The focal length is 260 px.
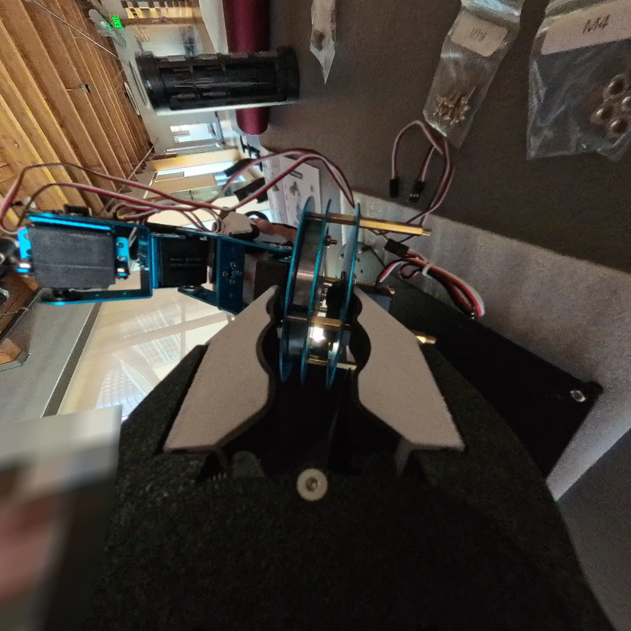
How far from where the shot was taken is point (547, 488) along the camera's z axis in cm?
5.4

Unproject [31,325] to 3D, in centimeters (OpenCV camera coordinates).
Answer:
(-281.2, 10.3, 262.3)

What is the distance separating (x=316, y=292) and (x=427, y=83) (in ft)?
0.493

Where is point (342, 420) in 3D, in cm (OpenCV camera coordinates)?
(2.9, 11.2, 28.1)

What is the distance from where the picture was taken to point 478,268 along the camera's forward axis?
0.524 ft

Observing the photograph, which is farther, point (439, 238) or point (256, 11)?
point (256, 11)

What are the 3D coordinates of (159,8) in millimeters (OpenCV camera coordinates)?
(-2885, -5664, 4887)

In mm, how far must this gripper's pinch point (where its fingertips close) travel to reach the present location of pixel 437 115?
130

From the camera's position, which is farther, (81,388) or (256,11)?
(81,388)

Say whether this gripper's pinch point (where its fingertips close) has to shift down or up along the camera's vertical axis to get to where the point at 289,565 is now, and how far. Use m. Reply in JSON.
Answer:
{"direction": "down", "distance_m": 0.055}

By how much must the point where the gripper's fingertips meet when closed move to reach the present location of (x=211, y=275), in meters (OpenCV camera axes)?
(-0.107, -0.027, 0.122)

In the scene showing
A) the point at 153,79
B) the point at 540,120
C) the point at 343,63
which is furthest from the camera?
the point at 153,79

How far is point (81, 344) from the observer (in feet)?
8.166

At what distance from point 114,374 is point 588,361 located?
114.23 inches

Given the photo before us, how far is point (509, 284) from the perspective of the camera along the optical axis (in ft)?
0.474

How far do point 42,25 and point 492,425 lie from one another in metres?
7.346

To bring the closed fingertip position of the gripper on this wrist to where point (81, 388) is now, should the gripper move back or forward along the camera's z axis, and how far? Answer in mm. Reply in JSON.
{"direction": "forward", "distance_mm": 2038}

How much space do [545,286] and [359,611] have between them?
149mm

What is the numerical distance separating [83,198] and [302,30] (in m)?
5.645

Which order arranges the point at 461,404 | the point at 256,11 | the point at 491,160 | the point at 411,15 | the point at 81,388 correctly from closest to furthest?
1. the point at 461,404
2. the point at 491,160
3. the point at 411,15
4. the point at 256,11
5. the point at 81,388

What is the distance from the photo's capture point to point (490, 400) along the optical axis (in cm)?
16.7

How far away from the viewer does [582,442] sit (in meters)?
0.133

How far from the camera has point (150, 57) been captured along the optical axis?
287mm

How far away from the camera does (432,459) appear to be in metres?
0.060

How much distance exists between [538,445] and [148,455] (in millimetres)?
185

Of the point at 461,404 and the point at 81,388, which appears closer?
the point at 461,404

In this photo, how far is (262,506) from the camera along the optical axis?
48 millimetres
